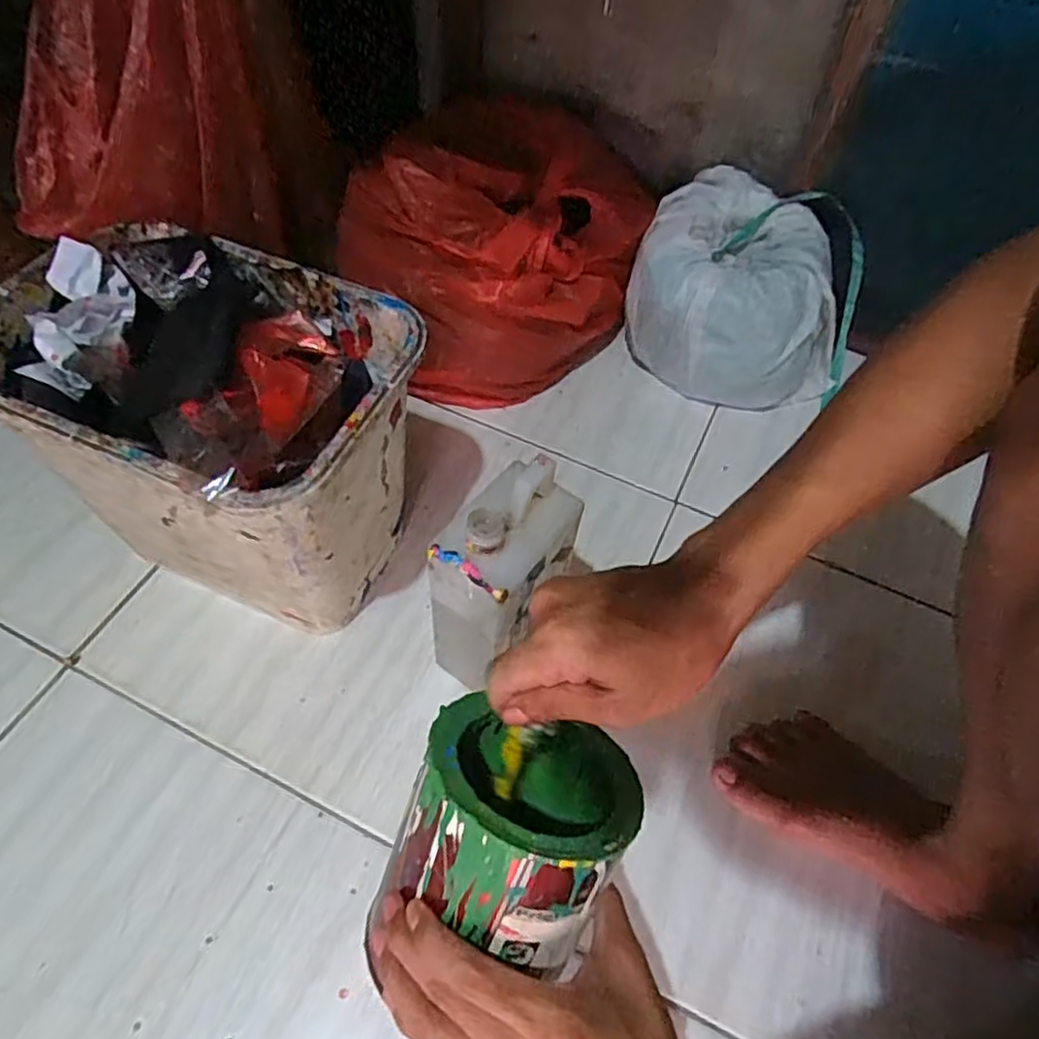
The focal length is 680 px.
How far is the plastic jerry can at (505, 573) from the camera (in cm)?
49.6
